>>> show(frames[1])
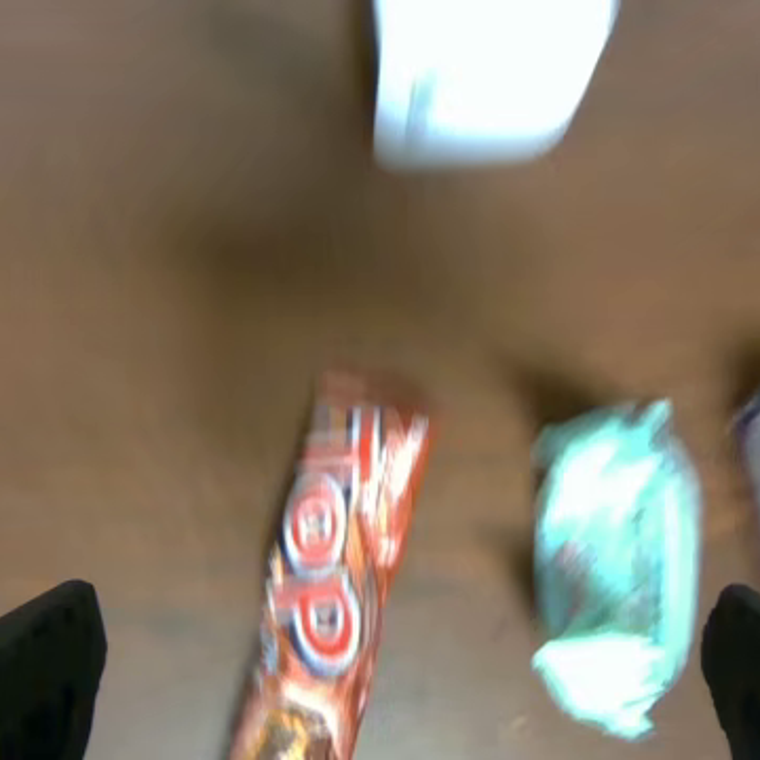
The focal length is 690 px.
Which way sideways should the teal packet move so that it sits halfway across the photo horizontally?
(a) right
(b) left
b
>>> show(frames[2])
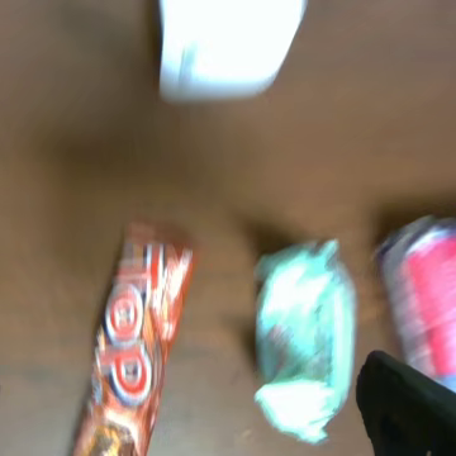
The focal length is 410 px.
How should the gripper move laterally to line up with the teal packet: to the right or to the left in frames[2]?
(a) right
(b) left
a
